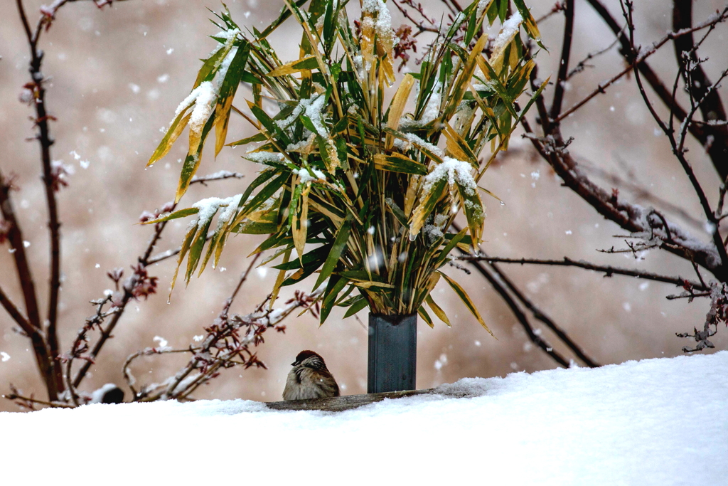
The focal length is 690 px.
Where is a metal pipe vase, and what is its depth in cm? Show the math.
Position in the image: (392, 353)
Endpoints: (389, 391), (394, 315)
Apparent size = √((394 − 389)² + (391 − 315)²) = 76 px
Physical size ≈ 12.5 cm
Distance = focal length × physical size ÷ apparent size = 690 × 12.5 ÷ 76 = 113.5 cm
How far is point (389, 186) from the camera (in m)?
1.143
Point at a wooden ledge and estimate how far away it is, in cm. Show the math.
Position in the image: (344, 401)
Endpoints: (269, 407), (436, 393)
Apparent size = √((436 − 269)² + (407 − 393)²) = 168 px
Physical size ≈ 27.6 cm
Distance = focal length × physical size ÷ apparent size = 690 × 27.6 ÷ 168 = 113.4 cm
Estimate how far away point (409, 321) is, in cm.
115.0
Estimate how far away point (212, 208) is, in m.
1.108
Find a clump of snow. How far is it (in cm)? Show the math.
Position in the image: (451, 175)
Endpoints: (424, 178), (472, 173)
Apparent size = √((472 − 424)² + (178 − 173)²) = 48 px
Physical size ≈ 6.9 cm
Distance = focal length × physical size ÷ apparent size = 690 × 6.9 ÷ 48 = 99.2 cm
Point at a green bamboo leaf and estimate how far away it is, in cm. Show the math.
Position in the image: (228, 95)
Endpoints: (215, 155), (245, 41)
Apparent size = √((245 − 215)² + (155 − 41)²) = 118 px
Physical size ≈ 16.3 cm
Distance = focal length × physical size ÷ apparent size = 690 × 16.3 ÷ 118 = 95.3 cm
